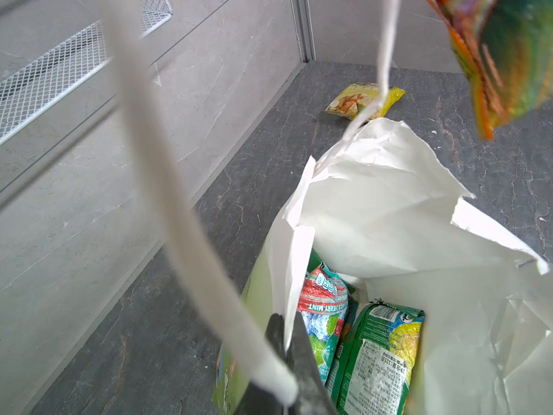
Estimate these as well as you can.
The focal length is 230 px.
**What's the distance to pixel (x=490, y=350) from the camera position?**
roughly 15.8 centimeters

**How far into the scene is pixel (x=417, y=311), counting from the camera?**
roughly 20.8 centimeters

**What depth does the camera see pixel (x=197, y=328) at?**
roughly 38.1 centimeters

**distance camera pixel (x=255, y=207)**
roughly 46.4 centimeters

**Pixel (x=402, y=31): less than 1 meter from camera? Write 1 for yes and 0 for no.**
1

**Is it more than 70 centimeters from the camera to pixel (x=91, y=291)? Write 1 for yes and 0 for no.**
0

